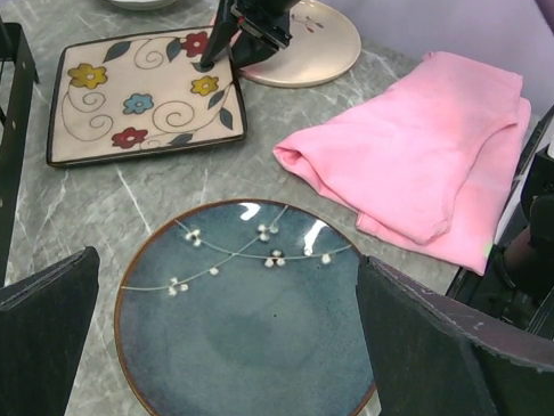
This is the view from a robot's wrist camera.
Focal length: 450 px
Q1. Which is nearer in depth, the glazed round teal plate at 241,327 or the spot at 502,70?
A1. The glazed round teal plate at 241,327.

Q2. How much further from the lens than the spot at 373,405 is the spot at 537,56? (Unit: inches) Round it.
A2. 9in.

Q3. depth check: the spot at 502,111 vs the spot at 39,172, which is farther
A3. The spot at 502,111.

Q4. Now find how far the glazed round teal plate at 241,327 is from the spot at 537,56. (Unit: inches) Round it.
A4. 20in.

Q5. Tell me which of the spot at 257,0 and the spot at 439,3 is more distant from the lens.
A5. The spot at 439,3.

